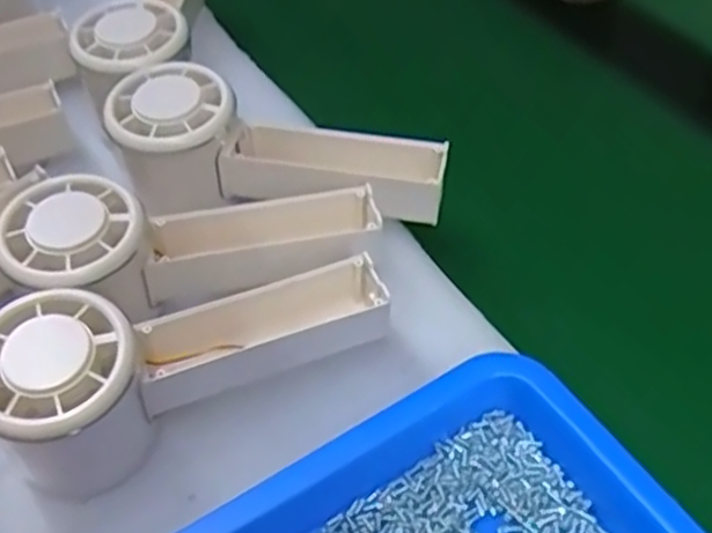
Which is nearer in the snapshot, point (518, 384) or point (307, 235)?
point (518, 384)

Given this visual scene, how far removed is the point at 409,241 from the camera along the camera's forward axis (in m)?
0.359

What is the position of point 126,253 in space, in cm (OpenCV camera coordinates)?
(-8.7, -0.5, 30.0)

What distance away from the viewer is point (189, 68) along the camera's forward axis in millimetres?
363

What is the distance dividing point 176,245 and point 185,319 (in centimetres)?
4.8

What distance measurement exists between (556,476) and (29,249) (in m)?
0.213

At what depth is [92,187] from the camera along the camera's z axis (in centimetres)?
31.7

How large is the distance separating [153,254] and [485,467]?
151 millimetres

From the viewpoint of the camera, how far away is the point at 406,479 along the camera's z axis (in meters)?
0.295

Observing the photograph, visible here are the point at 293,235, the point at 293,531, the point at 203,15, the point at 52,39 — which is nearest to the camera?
the point at 293,531

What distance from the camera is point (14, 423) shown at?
0.831 feet

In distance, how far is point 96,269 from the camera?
0.959 ft

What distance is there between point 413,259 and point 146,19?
17.6cm

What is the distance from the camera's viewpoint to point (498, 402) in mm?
305

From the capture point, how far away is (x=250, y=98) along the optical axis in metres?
0.516

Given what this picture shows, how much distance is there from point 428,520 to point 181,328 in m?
0.115

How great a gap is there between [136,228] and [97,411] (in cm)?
7.7

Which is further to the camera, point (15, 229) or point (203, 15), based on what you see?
point (203, 15)

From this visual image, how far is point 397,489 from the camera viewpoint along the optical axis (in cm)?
29.4

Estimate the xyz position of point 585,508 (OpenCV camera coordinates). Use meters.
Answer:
(0.081, 0.085, 0.289)

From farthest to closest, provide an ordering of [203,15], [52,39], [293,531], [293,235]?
[203,15] > [52,39] > [293,235] > [293,531]

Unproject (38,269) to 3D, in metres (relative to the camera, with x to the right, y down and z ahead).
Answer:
(-0.118, 0.001, 0.292)

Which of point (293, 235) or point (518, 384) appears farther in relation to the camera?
point (293, 235)
